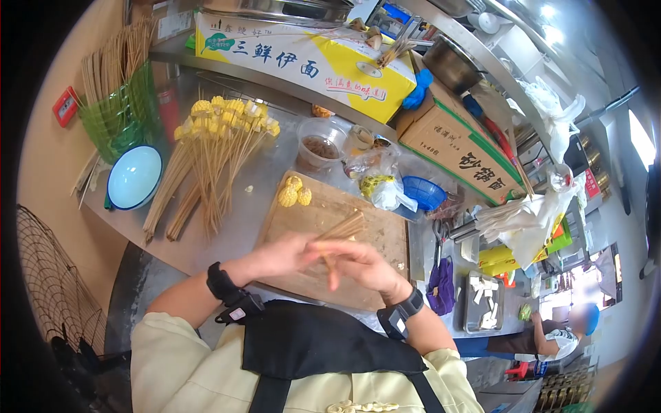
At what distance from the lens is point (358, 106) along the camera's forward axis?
0.42 metres

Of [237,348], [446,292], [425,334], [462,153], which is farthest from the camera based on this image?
[446,292]

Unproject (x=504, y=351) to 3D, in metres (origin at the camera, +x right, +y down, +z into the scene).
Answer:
(1.441, 1.215, 1.097)

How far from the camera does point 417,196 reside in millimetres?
711

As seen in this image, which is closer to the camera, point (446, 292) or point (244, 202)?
point (244, 202)

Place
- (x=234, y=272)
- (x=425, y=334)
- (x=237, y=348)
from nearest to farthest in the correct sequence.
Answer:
(x=237, y=348), (x=234, y=272), (x=425, y=334)

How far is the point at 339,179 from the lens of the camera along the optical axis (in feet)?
2.34

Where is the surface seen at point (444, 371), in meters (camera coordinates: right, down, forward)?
(0.158, 0.241, 0.221)

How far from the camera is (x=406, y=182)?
757 millimetres

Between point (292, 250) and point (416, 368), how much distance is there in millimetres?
243

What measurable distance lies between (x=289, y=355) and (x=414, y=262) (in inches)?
22.62

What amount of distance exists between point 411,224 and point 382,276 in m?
0.50

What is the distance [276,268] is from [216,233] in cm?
27.5

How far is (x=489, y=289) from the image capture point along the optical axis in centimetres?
86.2

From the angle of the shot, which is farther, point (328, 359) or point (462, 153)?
point (462, 153)

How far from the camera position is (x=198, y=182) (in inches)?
18.20

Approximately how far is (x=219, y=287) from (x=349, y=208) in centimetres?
45.7

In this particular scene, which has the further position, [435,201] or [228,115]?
[435,201]

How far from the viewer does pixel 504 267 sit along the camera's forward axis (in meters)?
0.81

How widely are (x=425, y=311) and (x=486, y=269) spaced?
2.747 ft

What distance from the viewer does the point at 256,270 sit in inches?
10.75

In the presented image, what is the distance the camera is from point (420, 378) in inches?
7.42

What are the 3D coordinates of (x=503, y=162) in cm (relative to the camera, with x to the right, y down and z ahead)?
(40.1, -12.0, 39.2)
